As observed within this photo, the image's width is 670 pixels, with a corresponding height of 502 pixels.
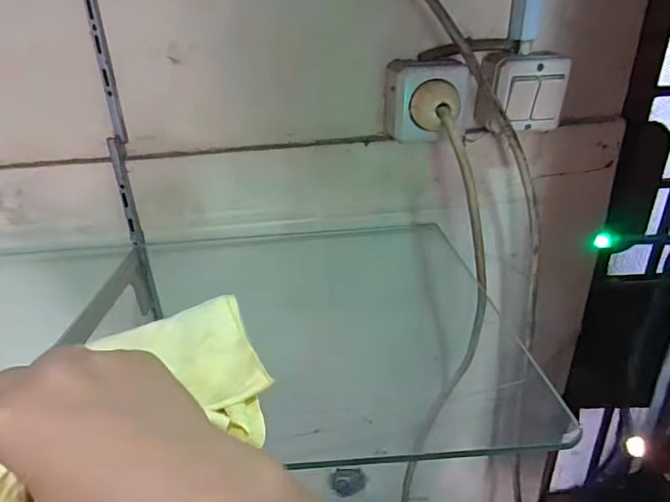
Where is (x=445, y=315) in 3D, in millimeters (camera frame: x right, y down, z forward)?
(117, 69, 503)

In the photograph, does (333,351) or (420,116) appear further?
(333,351)

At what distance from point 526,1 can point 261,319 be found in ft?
1.304

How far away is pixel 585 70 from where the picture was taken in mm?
408

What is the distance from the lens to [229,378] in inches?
9.37

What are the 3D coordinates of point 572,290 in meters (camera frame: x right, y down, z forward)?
(0.235, 0.039, 0.476)

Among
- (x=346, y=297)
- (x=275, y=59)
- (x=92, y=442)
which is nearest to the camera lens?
(x=92, y=442)

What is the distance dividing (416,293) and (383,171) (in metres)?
0.147

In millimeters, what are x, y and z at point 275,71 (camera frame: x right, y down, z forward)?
(-53, -159, 406)

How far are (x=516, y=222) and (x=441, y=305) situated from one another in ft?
0.370

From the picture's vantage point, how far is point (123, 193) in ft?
1.320

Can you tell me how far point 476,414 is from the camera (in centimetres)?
55.6

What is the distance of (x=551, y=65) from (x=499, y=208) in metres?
0.131

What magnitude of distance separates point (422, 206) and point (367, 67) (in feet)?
0.436

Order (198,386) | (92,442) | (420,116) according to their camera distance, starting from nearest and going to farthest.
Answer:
(92,442) < (198,386) < (420,116)

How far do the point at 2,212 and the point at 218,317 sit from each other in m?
0.278

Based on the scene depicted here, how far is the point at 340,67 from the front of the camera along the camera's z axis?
0.406 meters

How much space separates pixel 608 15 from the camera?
0.395m

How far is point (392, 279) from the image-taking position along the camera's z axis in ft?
1.644

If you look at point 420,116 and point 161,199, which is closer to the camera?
point 420,116

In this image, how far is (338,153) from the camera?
408 millimetres

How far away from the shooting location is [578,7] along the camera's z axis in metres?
0.391

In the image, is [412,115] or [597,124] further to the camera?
[597,124]
